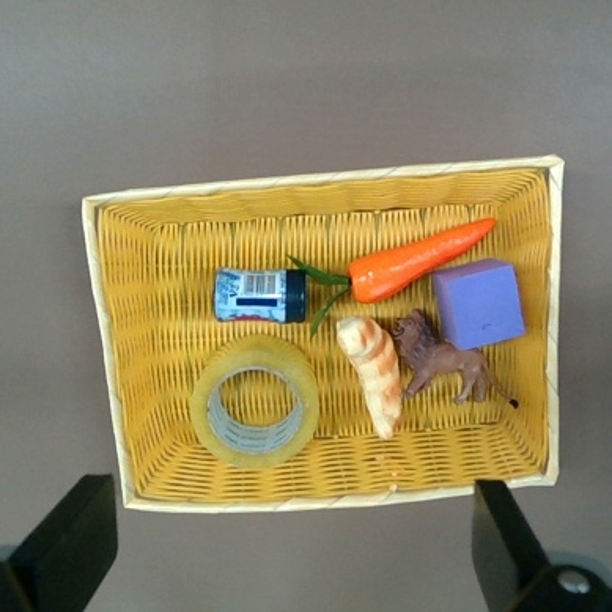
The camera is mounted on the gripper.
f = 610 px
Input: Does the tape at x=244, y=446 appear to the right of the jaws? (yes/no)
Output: no
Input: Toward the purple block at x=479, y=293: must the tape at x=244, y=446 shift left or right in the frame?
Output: right
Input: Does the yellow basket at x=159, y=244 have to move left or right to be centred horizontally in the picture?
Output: right
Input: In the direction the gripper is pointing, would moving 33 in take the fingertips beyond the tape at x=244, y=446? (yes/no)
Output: yes
